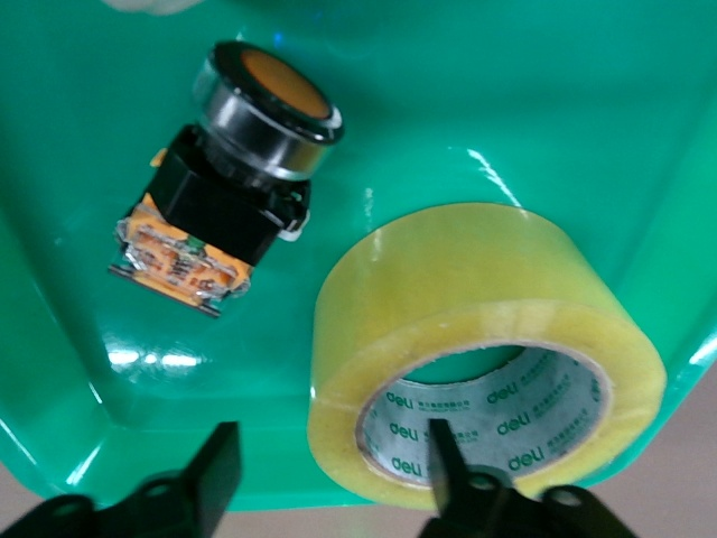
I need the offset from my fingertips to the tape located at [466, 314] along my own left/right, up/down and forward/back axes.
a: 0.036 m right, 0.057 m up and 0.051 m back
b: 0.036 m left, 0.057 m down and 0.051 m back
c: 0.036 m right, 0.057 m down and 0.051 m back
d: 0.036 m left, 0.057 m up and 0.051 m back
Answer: a: 0.036 m right, 0.057 m up and 0.051 m back
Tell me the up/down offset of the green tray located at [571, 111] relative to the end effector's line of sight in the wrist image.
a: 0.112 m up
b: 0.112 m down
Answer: a: 0.112 m up
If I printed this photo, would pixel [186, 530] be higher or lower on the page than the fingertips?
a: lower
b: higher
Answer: a: lower
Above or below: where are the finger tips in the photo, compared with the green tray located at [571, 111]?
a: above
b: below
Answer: b: below
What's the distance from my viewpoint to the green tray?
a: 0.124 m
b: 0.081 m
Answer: a: 0.124 m
